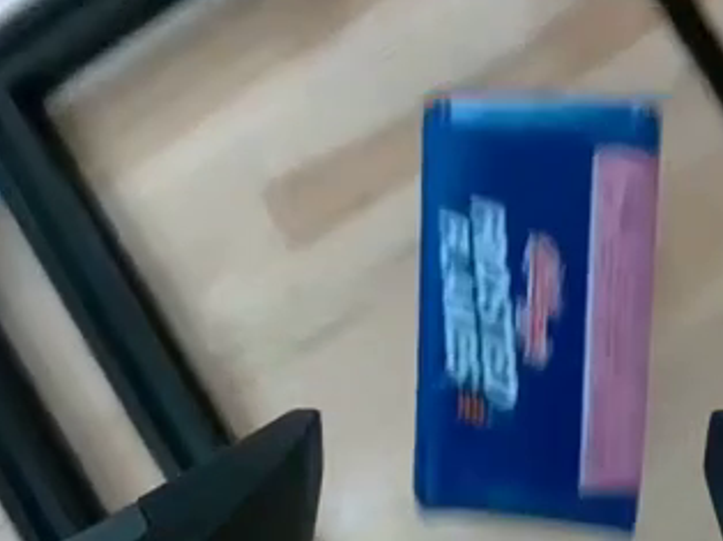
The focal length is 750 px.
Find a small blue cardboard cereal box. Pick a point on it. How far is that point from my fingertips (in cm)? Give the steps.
Where the fingertips would meet: pixel (525, 447), depth ≈ 11.0 cm
Small blue cardboard cereal box: pixel (539, 162), depth ≈ 12.1 cm
Forward = object depth - fingertip depth = 12.1 - 11.0 = 1.1 cm
Right of the fingertips ≈ 0.3 cm
Down from the fingertips ≈ -4.4 cm
Total distance = √(forward² + right² + down²) = √(1.1² + 0.3² + (-4.4)²) = 4.5 cm
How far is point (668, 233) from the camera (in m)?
0.240
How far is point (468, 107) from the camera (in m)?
0.123
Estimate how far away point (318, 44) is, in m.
0.250
